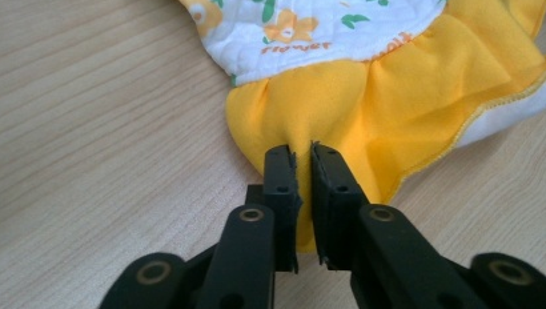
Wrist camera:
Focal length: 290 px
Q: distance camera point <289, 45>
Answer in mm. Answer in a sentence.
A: The camera is separated from point <289, 45> by 133 millimeters.
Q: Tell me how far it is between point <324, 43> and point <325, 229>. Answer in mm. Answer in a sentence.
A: Point <325, 229> lies at a distance from point <324, 43> of about 91 millimeters.
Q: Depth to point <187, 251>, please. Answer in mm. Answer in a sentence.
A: From the viewpoint of this photo, point <187, 251> is 114 millimeters away.
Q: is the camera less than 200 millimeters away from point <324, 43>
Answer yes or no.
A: Yes.
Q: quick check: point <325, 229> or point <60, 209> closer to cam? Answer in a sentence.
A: Weighing point <325, 229> against point <60, 209> for camera distance, the nearer is point <325, 229>.
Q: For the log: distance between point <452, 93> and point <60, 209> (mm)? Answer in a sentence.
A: Measured in 3D, the distance from point <452, 93> to point <60, 209> is 160 millimeters.
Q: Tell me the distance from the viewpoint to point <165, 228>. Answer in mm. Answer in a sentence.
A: Seen from the camera, point <165, 228> lies at a depth of 116 millimeters.
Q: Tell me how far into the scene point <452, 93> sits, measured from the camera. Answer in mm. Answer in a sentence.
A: Point <452, 93> appears at a camera distance of 111 millimeters.
